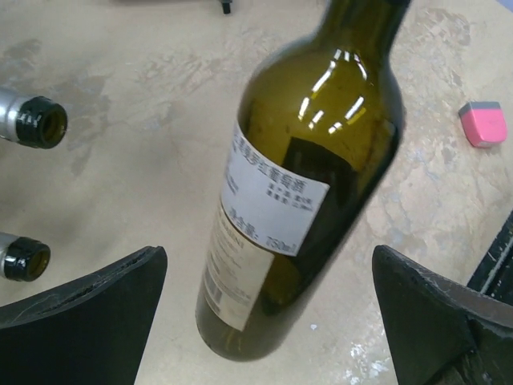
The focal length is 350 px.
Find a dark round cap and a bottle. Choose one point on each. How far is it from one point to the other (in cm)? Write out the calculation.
Dark round cap: at (29, 253), depth ≈ 22.7 cm
Bottle: at (319, 124), depth ≈ 12.7 cm
Offset in the image plane ≈ 19.4 cm
Depth offset = 22.7 - 12.7 = 10.0 cm
Total distance = √(offset in the image plane² + depth offset²) = √(19.4² + 10.0²) = 21.8 cm
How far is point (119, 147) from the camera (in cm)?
34.8
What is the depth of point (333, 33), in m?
0.121
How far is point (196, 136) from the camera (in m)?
0.364
